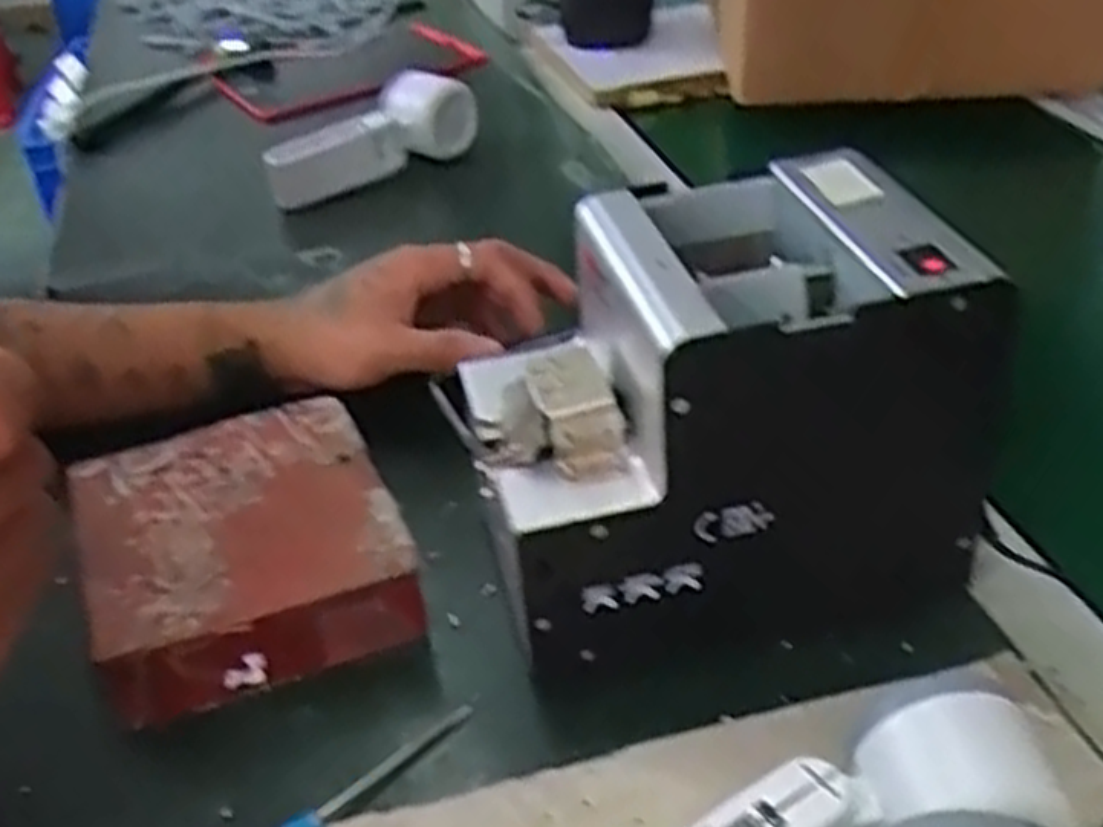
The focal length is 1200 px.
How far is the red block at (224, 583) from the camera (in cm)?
52.4
